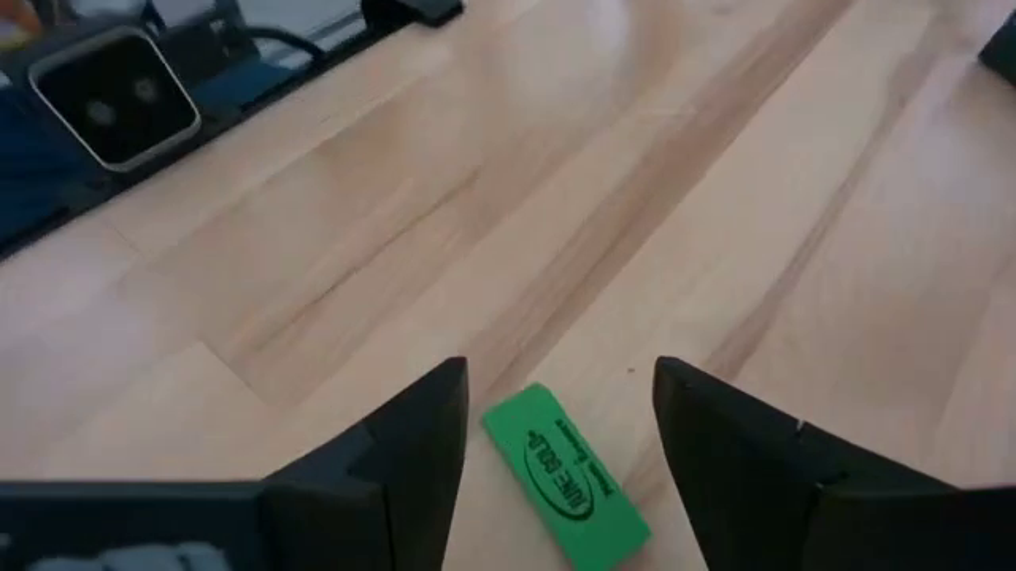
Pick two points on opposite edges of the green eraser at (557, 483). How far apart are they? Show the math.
Real size ≈ 1.9 cm
Endpoints: (532, 500), (597, 458)
Apparent size = √((597 − 532)² + (500 − 458)²) = 77 px
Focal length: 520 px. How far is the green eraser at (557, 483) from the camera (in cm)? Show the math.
Distance = focal length × real size / apparent size = 520 × 1.9 / 77 = 12.8 cm
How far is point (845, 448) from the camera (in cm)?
6.6
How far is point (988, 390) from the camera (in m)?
0.136
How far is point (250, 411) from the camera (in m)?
0.147
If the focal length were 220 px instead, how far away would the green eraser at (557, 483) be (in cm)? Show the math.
Distance = focal length × real size / apparent size = 220 × 1.9 / 77 = 5.4 cm
